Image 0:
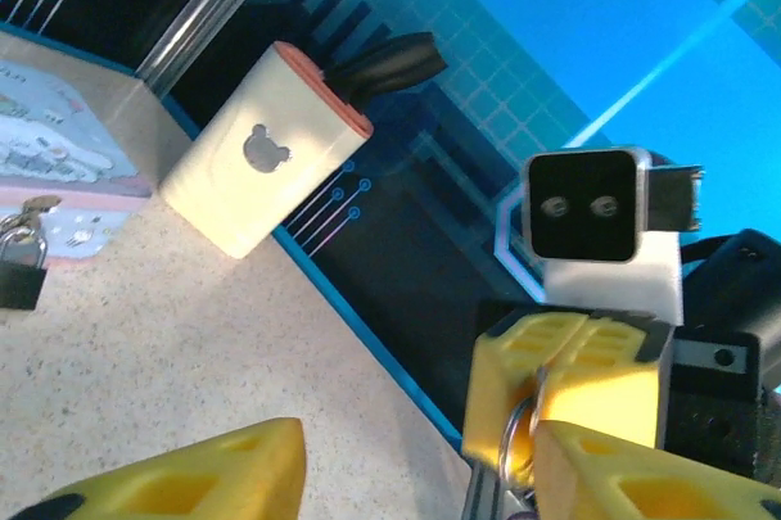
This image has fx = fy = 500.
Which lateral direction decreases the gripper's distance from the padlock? left
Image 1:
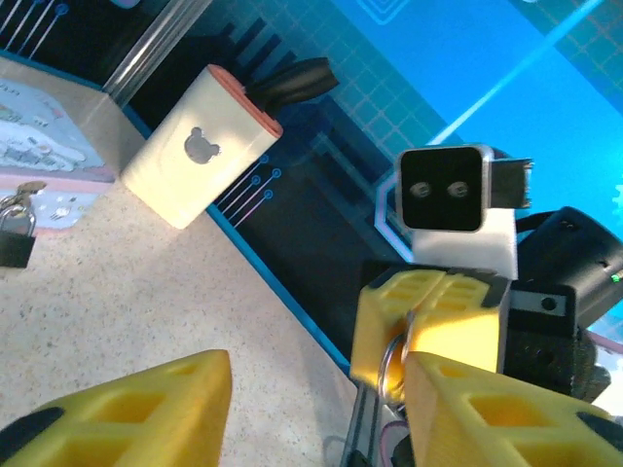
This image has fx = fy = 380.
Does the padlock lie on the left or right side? left
